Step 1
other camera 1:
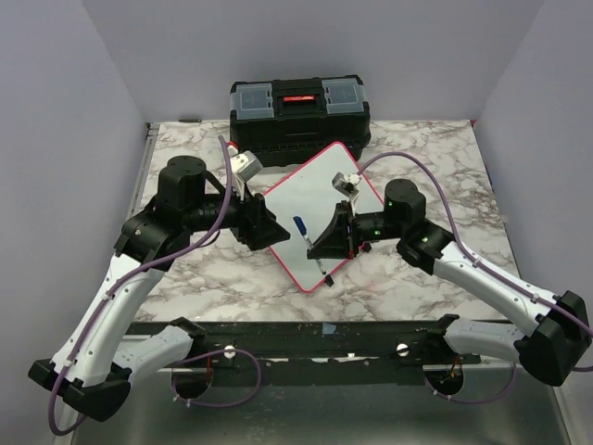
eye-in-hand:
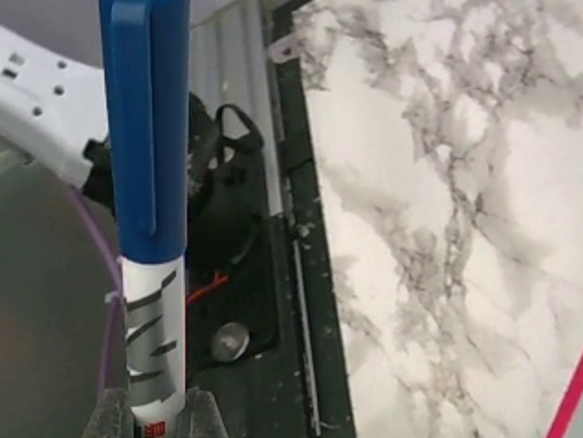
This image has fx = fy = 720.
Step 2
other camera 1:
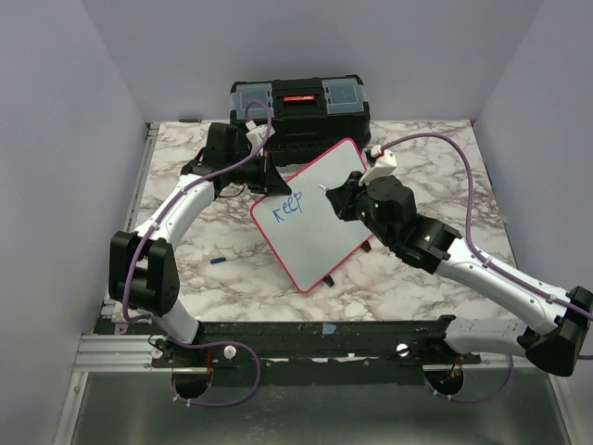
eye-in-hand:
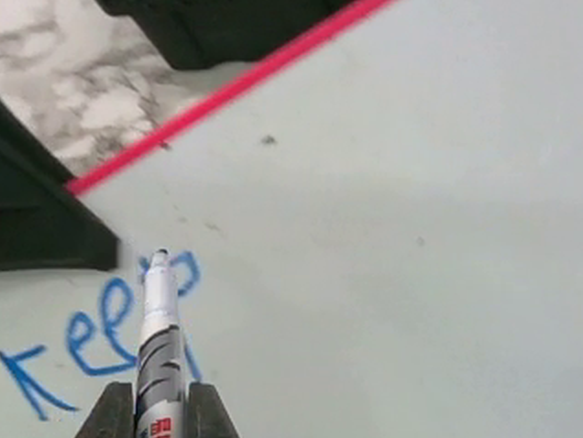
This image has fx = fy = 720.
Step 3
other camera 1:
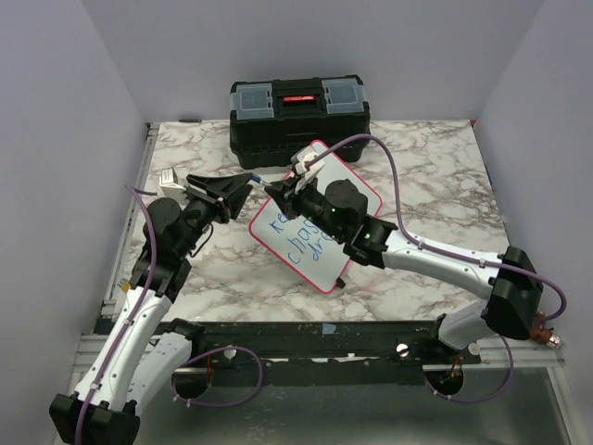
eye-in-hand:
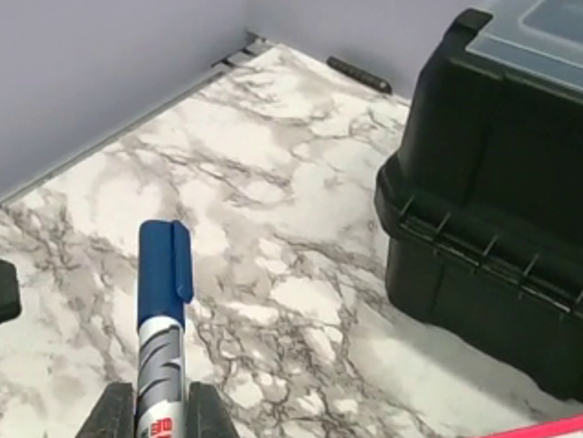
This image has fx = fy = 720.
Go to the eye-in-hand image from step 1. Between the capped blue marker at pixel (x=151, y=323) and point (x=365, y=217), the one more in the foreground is the capped blue marker at pixel (x=151, y=323).
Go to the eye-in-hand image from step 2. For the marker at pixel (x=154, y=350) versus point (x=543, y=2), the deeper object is point (x=543, y=2).
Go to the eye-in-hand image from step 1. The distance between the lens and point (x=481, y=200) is 0.462 m.
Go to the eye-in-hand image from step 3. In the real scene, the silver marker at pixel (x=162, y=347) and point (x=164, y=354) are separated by 0.003 m, point to point.
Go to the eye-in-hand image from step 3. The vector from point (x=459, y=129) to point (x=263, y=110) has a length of 0.334 m.
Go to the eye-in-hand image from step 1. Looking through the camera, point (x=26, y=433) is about 0.553 m away.
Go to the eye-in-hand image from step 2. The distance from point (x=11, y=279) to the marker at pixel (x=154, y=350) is 0.146 m.
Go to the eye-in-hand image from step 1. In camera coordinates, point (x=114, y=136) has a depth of 0.100 m.
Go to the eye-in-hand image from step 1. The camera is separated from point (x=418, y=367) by 0.421 m.
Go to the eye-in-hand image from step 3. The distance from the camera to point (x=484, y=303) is 0.476 m.
